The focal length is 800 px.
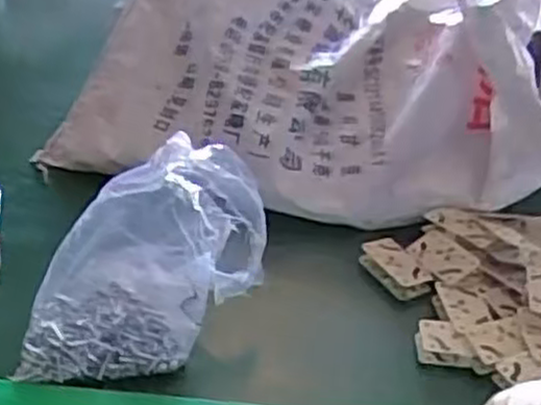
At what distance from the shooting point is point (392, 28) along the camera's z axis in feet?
3.633

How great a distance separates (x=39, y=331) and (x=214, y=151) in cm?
24.5

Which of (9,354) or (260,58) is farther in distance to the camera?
(260,58)

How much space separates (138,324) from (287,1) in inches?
20.30

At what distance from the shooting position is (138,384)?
2.398ft

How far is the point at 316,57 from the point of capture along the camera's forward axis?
104.3 centimetres

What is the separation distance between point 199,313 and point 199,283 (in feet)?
0.106

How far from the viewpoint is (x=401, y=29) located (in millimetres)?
1105

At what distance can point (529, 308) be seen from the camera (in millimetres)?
813

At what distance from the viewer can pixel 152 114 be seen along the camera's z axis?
40.54 inches

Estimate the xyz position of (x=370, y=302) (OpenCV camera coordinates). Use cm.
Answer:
(10.4, 10.7, 87.0)

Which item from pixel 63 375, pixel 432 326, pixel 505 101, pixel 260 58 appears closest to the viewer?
pixel 63 375

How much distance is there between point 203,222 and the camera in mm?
690

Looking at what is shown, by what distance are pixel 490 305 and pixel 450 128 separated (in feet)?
0.901

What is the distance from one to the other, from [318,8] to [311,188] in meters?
0.265

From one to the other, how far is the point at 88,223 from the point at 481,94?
0.523 metres

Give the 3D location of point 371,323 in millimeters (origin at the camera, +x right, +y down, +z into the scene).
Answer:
(106, 130, 874)

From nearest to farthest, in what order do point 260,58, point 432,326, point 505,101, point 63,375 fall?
point 63,375 < point 432,326 < point 505,101 < point 260,58

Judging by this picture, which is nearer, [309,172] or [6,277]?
[6,277]

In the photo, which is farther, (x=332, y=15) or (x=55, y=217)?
(x=332, y=15)

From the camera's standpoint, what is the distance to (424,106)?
0.989 metres

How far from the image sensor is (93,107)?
1.073m

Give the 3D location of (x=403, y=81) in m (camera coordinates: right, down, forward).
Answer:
(0.163, -0.150, 1.057)
